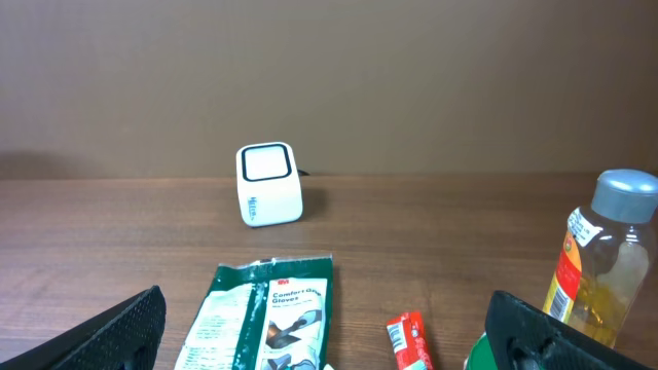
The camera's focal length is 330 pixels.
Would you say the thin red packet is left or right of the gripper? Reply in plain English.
Hmm, right.
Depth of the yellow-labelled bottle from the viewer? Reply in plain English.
21.5 centimeters.
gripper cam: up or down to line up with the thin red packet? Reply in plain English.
Shift down.
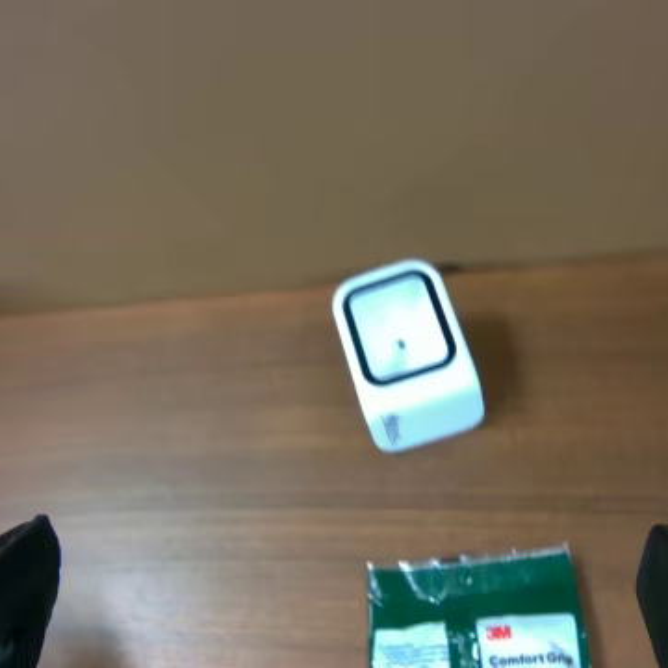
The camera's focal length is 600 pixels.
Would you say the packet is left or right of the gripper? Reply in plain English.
Hmm, right.
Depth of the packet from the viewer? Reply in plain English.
38.8 centimeters.
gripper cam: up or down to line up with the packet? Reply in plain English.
Shift down.
